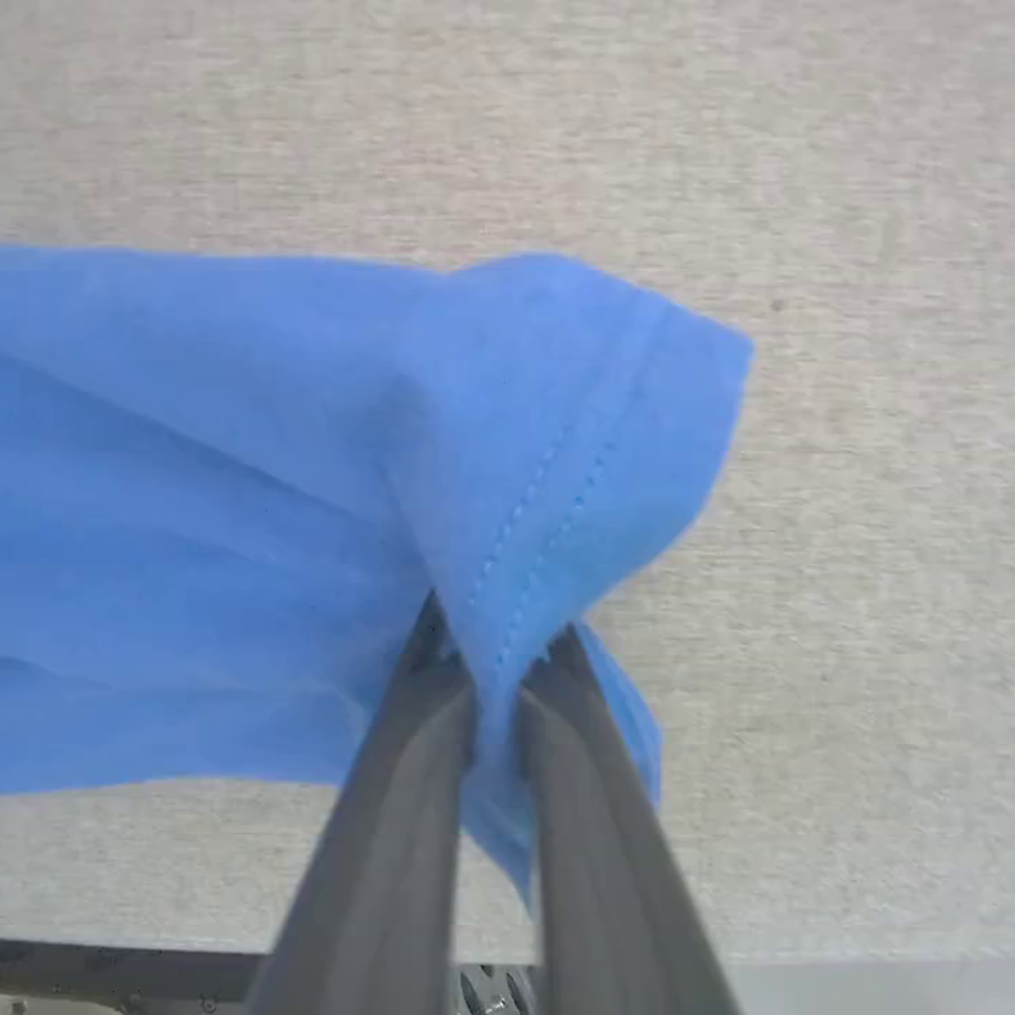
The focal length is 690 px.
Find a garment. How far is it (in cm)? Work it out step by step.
Pixel: (26, 509)
Edge pixels: (134, 779), (159, 253)
Size in the image = sqrt((159 - 134)^2 + (779 - 253)^2) = 527 px
True size: about 12.2 cm
Depth = focal length * true size / size in the image = 690 * 12.2 / 527 = 16.0 cm
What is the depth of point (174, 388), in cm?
14.5
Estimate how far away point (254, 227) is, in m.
0.156
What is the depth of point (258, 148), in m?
0.155
